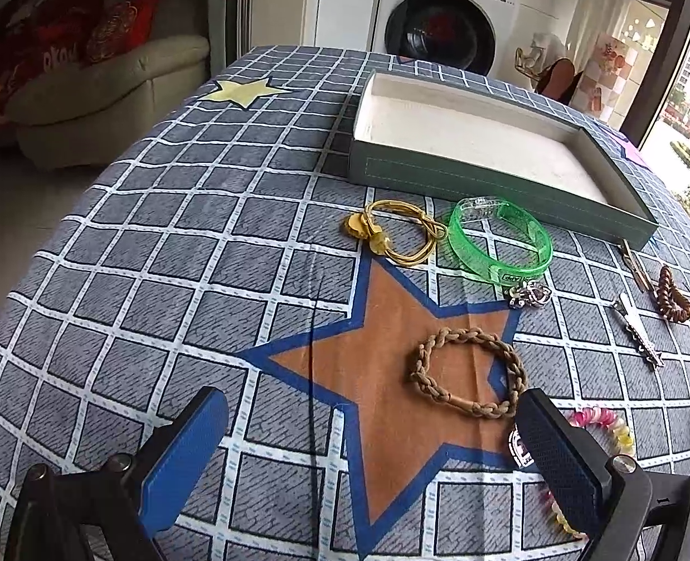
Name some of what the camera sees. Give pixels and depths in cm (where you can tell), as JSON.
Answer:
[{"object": "small silver charm", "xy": [530, 294], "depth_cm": 18.8}, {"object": "white washing machine", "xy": [451, 4], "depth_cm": 99.6}, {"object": "brown star", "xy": [395, 356], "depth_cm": 16.2}, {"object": "braided tan bracelet", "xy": [470, 372]}, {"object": "gold bracelet", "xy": [401, 233]}, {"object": "worktop", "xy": [155, 255], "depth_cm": 19.2}]

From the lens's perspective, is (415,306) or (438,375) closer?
(438,375)

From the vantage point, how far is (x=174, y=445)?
0.074 metres

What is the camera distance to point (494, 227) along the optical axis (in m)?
0.232

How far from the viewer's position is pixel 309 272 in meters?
0.191

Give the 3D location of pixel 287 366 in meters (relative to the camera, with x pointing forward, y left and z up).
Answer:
(0.155, 0.027, -0.039)

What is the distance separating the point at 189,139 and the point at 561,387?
13.96 inches

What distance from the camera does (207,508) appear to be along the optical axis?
0.356 feet

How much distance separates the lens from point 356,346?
16.4 cm

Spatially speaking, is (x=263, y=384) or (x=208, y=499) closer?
(x=208, y=499)

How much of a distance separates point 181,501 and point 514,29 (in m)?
1.740

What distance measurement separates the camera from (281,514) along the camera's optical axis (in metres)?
0.113

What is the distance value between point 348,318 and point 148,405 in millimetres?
109

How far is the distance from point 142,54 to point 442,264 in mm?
1168

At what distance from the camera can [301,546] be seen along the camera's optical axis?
10.4 centimetres

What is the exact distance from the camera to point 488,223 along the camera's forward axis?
0.771ft

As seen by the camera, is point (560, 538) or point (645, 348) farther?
point (645, 348)

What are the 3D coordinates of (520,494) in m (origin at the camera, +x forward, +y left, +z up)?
(0.119, -0.078, -0.097)
